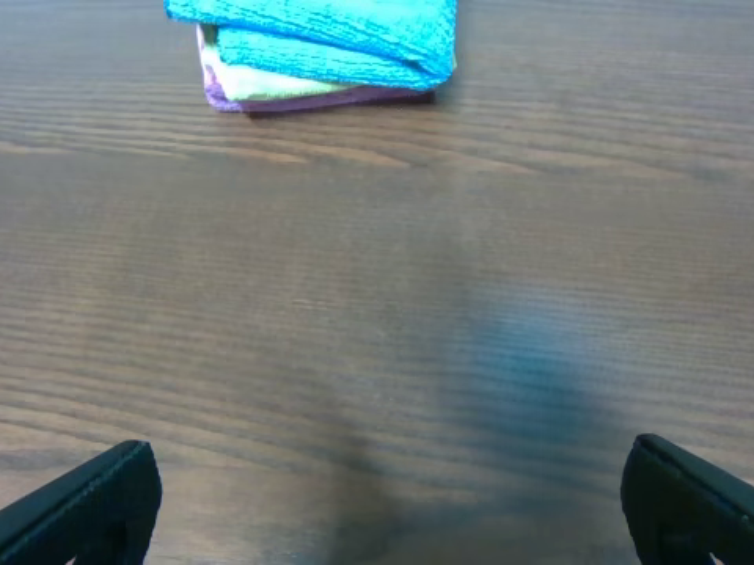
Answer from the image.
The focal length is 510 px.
how much distance between gripper fingers and the fabric seen at [362, 41]
Answer: 248 millimeters
